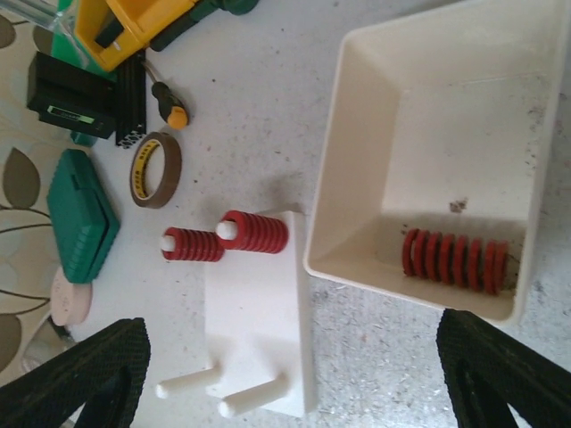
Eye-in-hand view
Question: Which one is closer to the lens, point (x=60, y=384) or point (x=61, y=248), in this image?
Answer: Point (x=60, y=384)

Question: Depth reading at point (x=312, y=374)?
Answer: 26.5 cm

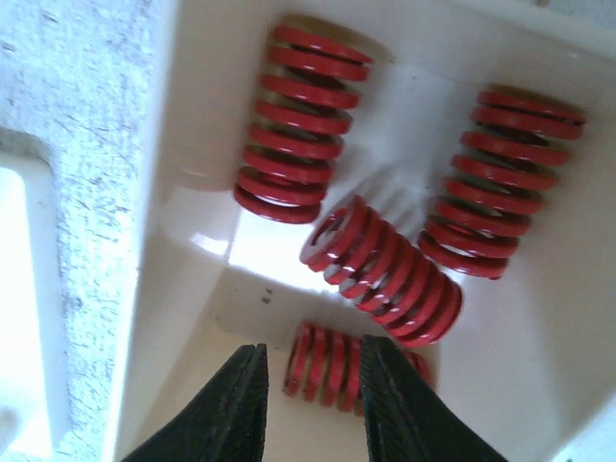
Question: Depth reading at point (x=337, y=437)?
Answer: 13.9 cm

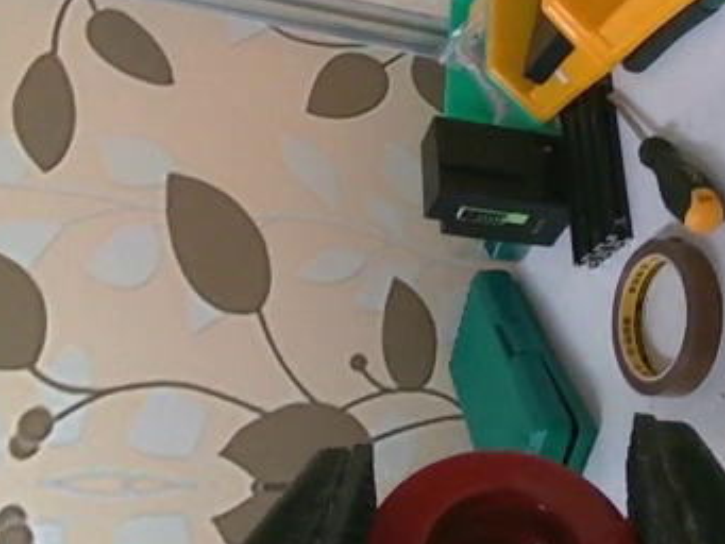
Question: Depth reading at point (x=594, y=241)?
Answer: 59.9 cm

